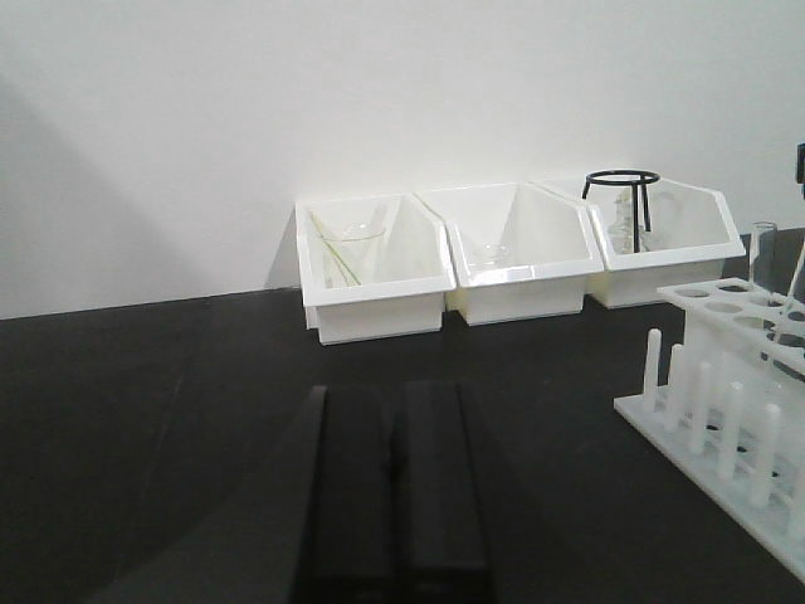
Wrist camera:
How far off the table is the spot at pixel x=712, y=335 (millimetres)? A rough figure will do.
82
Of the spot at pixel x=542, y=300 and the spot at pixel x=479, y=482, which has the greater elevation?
spot at pixel x=479, y=482
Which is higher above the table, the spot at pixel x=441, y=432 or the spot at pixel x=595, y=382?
spot at pixel x=441, y=432
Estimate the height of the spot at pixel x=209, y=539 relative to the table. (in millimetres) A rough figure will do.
220
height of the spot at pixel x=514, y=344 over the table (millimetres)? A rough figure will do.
0
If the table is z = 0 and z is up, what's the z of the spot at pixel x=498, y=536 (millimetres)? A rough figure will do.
215
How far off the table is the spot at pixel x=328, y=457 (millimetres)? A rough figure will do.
215
